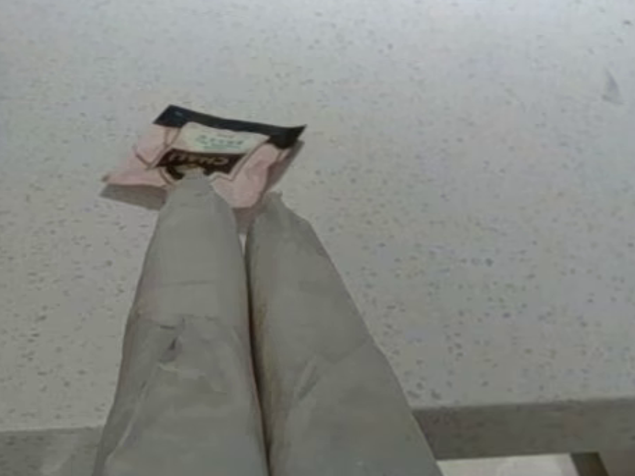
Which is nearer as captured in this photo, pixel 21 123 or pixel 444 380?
pixel 444 380

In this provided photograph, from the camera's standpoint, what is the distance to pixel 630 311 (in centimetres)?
42.5

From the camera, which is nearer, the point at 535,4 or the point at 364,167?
the point at 364,167

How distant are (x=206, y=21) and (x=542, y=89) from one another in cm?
22.0

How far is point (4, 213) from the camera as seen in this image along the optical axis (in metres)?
0.455

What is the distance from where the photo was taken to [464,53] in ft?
1.927

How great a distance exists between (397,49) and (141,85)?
164mm

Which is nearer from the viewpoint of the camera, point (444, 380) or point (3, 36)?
point (444, 380)

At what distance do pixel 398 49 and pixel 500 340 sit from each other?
0.250 m

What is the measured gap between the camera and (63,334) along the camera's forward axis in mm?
390

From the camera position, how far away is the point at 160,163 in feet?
1.583

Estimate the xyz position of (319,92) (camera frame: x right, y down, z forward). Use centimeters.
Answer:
(-0.1, -8.6, 54.9)

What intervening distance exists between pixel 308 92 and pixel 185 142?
0.087 metres

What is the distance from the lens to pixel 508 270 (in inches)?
17.26

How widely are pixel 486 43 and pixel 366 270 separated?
22.9 cm

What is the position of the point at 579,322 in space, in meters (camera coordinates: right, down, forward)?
(0.112, 0.038, 0.416)

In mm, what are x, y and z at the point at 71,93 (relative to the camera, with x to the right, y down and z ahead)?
(-152, -89, 543)

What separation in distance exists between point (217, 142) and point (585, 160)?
0.642 feet

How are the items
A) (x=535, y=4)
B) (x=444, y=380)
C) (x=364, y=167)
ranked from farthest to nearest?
(x=535, y=4)
(x=364, y=167)
(x=444, y=380)

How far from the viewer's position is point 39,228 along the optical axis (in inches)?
17.57

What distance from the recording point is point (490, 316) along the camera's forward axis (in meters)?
0.415

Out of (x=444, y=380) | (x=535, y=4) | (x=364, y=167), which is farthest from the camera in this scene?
(x=535, y=4)

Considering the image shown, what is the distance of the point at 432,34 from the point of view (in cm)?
60.5
